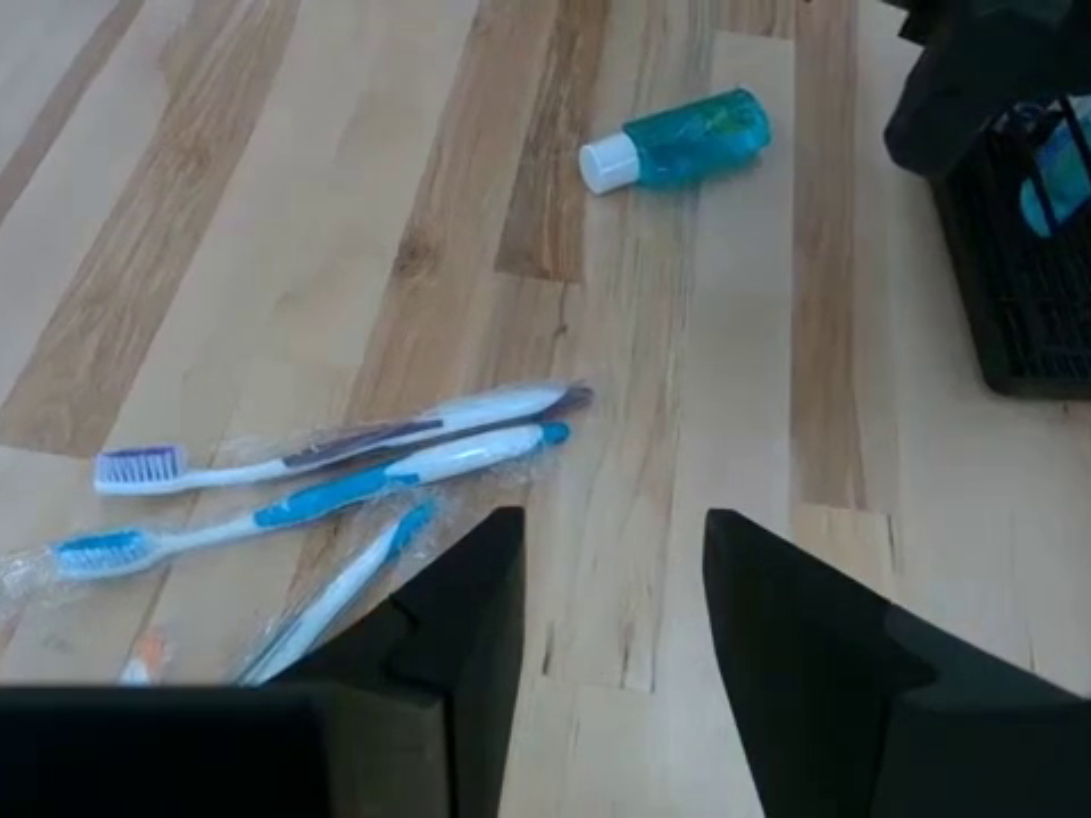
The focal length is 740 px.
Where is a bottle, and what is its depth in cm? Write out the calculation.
Pixel: (705, 137)
Endpoints: (582, 175), (767, 119)
Apparent span = √((767 − 582)² + (175 − 119)²) = 193 px
True span ≈ 9.3 cm
Depth = focal length × true span / apparent span = 740 × 9.3 / 193 = 35.7 cm
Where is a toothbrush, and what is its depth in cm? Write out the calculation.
Pixel: (103, 555)
Endpoints: (56, 567), (567, 437)
Apparent span = √((567 − 56)² + (567 − 437)²) = 527 px
True span ≈ 18.4 cm
Depth = focal length × true span / apparent span = 740 × 18.4 / 527 = 25.8 cm
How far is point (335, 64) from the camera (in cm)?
38.1
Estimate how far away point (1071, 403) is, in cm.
30.5
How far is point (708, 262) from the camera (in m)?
0.332
